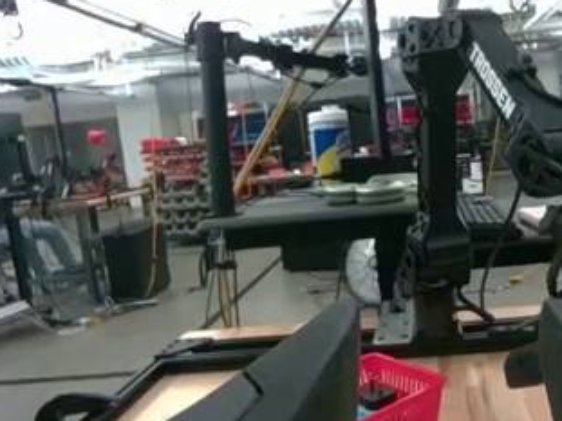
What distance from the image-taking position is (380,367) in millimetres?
569

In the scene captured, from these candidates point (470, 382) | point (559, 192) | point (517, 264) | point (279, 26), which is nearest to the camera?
point (559, 192)

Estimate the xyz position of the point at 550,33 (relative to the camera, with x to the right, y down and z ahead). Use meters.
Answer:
(1.999, -1.332, 4.092)

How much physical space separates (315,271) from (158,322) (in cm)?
94.4

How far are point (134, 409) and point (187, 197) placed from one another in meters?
3.166

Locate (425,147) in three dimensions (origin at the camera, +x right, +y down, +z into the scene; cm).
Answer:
(16.7, -7.3, 66.0)

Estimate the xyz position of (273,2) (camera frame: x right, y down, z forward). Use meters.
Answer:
(-0.032, -1.491, 4.319)

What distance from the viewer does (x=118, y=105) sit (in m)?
4.827

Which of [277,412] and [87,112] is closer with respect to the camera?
[277,412]

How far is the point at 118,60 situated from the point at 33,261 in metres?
1.716

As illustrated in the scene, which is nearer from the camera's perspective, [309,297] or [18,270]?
[309,297]

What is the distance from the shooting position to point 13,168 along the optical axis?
357.8 centimetres

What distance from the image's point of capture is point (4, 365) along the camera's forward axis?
2.948 meters

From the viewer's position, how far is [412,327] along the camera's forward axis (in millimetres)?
720

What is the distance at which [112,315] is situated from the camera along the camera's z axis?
3507mm

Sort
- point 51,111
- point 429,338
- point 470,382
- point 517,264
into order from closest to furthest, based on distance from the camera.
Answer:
point 470,382
point 429,338
point 517,264
point 51,111

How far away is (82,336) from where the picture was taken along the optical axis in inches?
126.35

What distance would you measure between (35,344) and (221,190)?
245.8 centimetres

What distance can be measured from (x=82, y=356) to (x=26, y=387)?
0.307 metres

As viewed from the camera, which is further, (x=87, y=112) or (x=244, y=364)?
(x=87, y=112)

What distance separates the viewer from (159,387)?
0.726 m

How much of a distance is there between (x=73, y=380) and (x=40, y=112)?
8.965ft

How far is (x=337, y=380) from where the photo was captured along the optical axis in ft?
0.261
